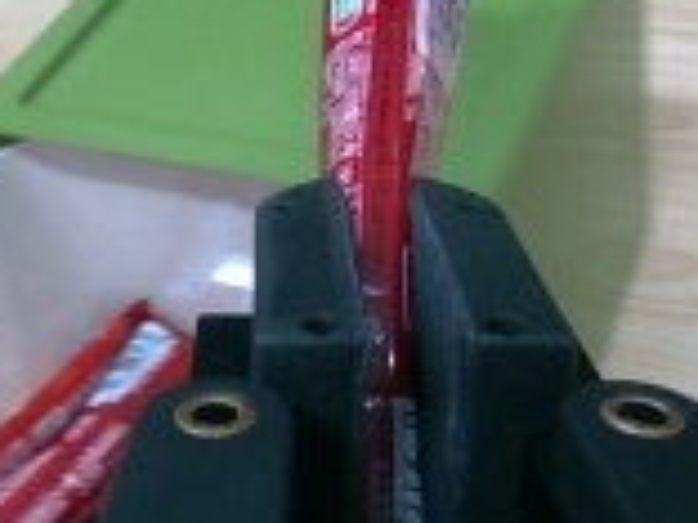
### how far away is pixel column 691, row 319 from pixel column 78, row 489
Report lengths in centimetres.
Just about 18.7 cm.

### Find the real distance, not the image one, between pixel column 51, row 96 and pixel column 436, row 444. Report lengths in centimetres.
Somewhere around 18.4 cm.

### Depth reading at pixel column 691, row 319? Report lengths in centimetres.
30.5 cm.

